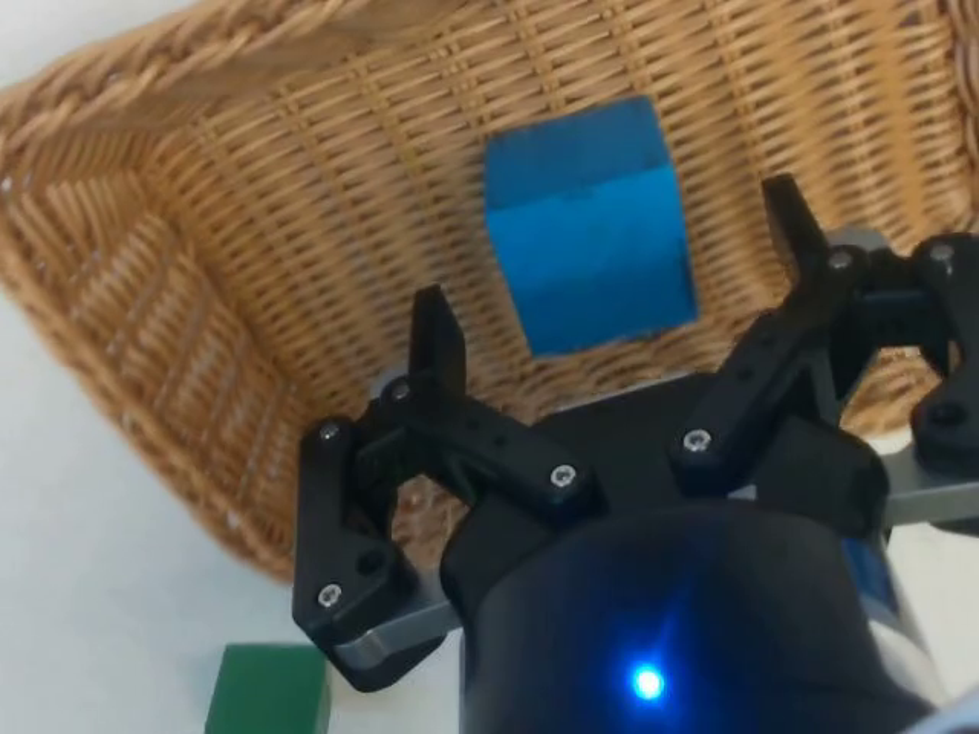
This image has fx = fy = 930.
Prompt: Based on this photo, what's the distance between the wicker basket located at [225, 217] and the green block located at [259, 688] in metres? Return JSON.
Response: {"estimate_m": 0.237}

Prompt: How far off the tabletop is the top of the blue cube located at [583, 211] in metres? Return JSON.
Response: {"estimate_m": 0.067}

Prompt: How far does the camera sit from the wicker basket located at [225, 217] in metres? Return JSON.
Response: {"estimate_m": 0.301}

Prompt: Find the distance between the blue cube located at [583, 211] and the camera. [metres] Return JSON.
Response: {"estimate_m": 0.241}

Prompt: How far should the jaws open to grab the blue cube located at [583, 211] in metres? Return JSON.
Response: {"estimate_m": 0.050}

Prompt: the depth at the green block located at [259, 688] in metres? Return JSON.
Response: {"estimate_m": 0.434}

